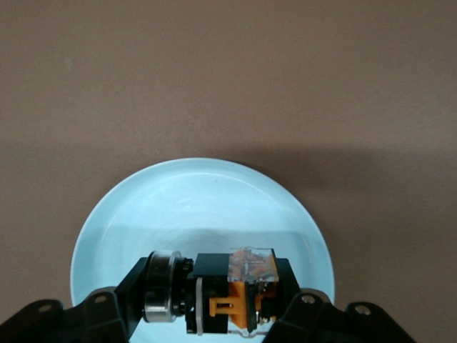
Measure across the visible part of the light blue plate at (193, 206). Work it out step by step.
True size ≈ 16.3 cm
Edges: (81, 232), (318, 229)
Apparent size = √((318 − 81)² + (232 − 229)²) = 237 px
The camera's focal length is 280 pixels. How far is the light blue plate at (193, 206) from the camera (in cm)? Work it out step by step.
Depth = focal length × true size ÷ apparent size = 280 × 16.3 ÷ 237 = 19.3 cm
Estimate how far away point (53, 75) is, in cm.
20.3
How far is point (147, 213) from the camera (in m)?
0.205
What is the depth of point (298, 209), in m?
0.187
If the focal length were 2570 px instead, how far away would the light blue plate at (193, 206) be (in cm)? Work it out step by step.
Depth = focal length × true size ÷ apparent size = 2570 × 16.3 ÷ 237 = 176.8 cm
